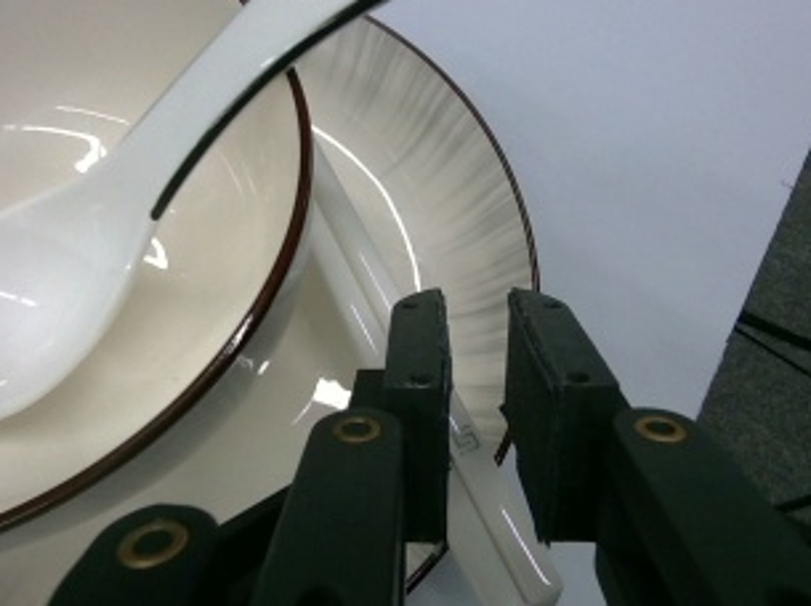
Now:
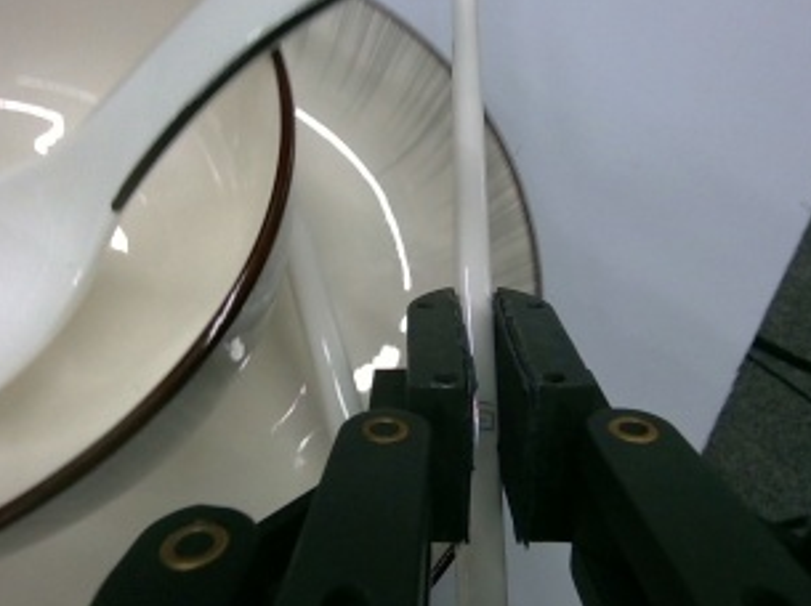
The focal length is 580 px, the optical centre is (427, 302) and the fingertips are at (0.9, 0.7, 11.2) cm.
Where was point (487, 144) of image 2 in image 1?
[482, 141]
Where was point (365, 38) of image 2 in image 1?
[363, 50]
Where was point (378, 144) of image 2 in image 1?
[380, 147]
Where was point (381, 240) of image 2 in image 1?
[389, 237]
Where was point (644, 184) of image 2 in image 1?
[630, 175]
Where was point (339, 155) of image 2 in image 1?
[346, 159]
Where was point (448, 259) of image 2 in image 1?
[449, 252]
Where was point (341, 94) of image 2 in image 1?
[343, 102]
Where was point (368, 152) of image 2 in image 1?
[371, 155]
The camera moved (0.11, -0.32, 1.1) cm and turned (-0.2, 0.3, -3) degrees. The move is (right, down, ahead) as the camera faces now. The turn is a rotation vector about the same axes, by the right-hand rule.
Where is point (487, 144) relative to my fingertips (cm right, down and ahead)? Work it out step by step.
Same point in image 1: (482, 141)
Lens distortion: small
Corrected for the turn = (482, 141) rotated by (0.2, -0.3, 3) degrees = (487, 142)
Parallax in y = 142 - 144 = -2 px, too small to triangulate
Depth ≈ 12.3 cm
Right of the camera = (x - centre x) * depth / focal length = (487 - 427) * 12.3 / 580 = 1.3 cm
Down from the camera = (y - centre y) * depth / focal length = (144 - 302) * 12.3 / 580 = -3.4 cm
Offset = (right, down, depth) - fingertips = (1.3, -3.4, 12.3) - (0.9, 0.7, 11.2) = (0.4, -4.1, 1.1) cm
Between the fingers? no
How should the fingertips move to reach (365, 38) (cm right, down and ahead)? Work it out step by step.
Same point in image 1: (363, 50)
Lens distortion: small
Corrected for the turn = (363, 50) rotated by (0.2, -0.3, 3) degrees = (373, 44)
Parallax in x = 373 - 365 = 8 px, too small to triangulate
Depth ≈ 14.4 cm
Right of the camera = (x - centre x) * depth / focal length = (365 - 427) * 14.4 / 580 = -1.5 cm
Down from the camera = (y - centre y) * depth / focal length = (38 - 302) * 14.4 / 580 = -6.6 cm
Offset = (right, down, depth) - fingertips = (-1.5, -6.6, 14.4) - (0.9, 0.7, 11.2) = (-2.4, -7.3, 3.2) cm
Between the fingers? no
